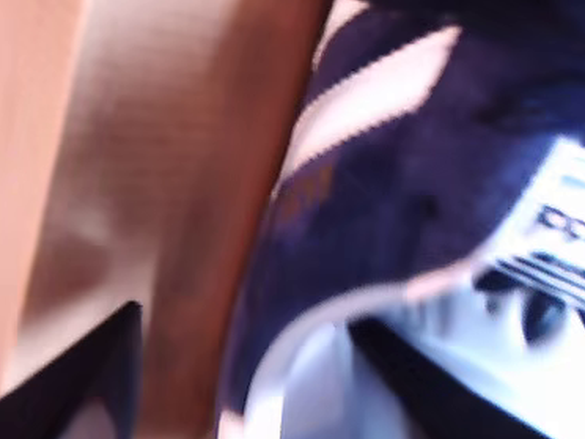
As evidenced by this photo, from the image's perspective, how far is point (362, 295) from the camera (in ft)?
0.36

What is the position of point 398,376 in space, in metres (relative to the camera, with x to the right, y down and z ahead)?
(0.015, 0.022, 0.104)

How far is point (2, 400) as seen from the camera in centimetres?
9.2

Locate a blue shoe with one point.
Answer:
(455,107)

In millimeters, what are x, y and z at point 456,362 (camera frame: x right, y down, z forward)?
(27, 23, 122)

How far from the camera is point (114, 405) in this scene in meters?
0.11

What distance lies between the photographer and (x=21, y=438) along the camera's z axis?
8.4 cm

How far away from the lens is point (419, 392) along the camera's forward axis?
9.9cm

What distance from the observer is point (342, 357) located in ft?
0.42

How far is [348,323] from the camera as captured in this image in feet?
0.40

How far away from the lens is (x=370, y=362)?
0.11 meters
